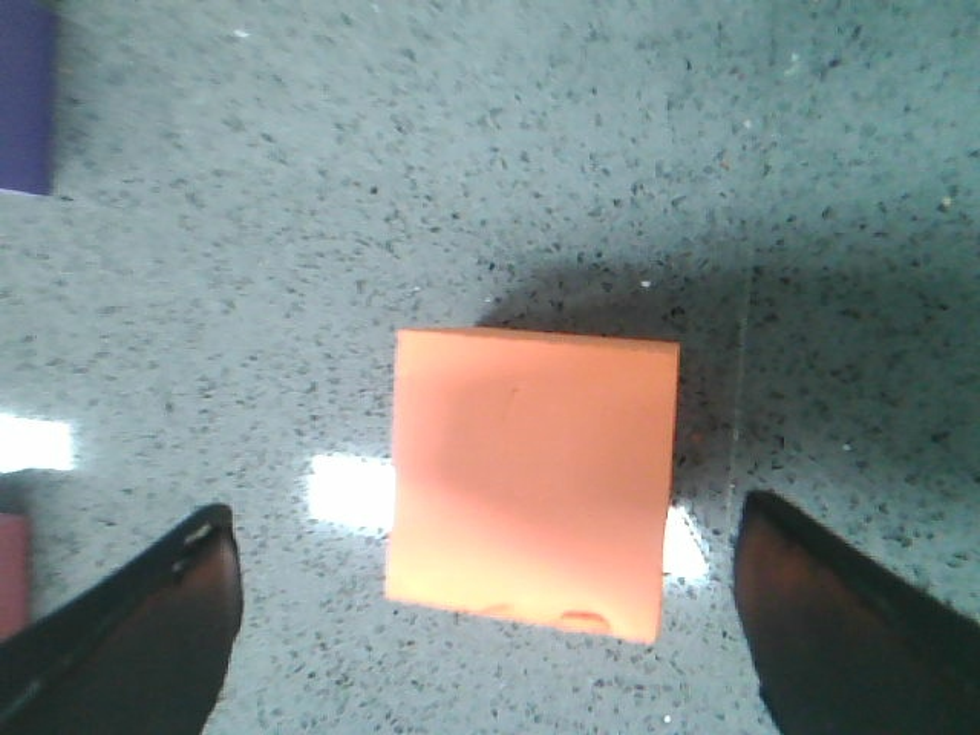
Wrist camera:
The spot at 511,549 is 5.8cm above the counter.
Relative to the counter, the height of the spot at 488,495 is 5.8cm.
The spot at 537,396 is 5.8cm above the counter.
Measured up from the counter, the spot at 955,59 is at 0.0cm.
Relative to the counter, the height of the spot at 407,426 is 5.8cm.
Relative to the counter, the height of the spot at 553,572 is 5.8cm.
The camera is 21.3cm above the counter.
